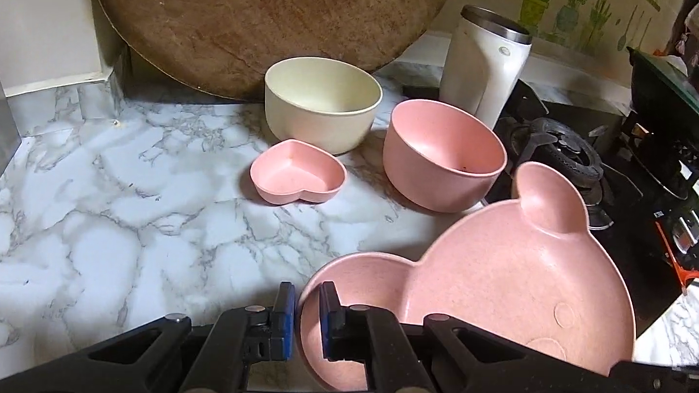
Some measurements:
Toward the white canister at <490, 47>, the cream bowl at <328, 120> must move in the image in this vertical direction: up.
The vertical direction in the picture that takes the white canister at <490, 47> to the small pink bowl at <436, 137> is down.
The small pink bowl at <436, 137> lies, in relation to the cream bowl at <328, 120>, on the right side of it in the image.
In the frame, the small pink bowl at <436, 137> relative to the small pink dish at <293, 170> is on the right.
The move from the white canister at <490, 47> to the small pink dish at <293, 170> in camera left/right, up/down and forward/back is 20.2 cm to the left, 13.2 cm down and 0.2 cm forward.
